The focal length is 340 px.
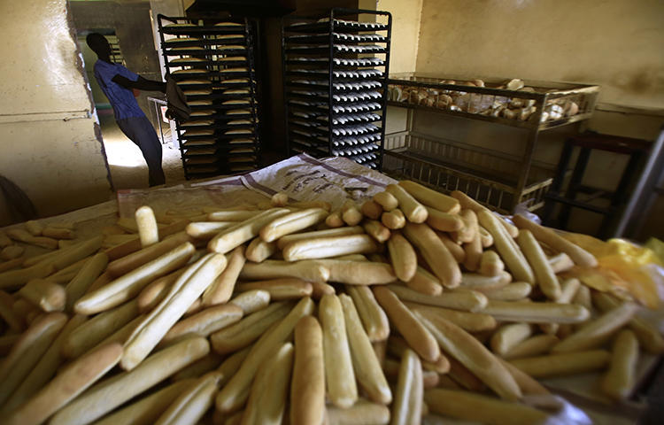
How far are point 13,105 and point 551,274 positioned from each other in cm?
367

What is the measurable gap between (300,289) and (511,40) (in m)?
4.00

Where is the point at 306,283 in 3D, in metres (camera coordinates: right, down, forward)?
(-0.07, 0.20, 0.92)

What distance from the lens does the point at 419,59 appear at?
4590 millimetres

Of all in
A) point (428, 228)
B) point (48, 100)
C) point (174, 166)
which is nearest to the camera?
point (428, 228)

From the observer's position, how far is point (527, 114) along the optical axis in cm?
279

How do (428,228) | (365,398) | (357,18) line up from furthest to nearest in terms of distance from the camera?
(357,18)
(428,228)
(365,398)

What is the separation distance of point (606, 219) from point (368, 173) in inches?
85.9

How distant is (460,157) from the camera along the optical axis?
432 centimetres

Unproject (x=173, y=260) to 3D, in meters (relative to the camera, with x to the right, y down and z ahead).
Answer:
(-0.46, 0.14, 0.97)

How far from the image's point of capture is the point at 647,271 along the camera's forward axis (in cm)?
95

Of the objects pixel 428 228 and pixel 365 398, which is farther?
pixel 428 228

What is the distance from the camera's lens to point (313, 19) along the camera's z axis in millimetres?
4715

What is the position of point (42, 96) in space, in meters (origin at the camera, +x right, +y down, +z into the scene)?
(-2.33, -0.93, 2.70)

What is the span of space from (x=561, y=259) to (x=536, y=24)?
346 cm

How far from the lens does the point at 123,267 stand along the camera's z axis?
969 millimetres

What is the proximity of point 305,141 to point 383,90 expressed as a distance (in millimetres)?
1039

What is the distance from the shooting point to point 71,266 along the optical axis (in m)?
1.21

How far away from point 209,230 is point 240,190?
1423mm

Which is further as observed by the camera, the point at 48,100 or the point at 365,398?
the point at 48,100

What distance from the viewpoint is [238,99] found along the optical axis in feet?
12.4

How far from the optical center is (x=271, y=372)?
71cm

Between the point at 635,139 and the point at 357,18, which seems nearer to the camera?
the point at 635,139
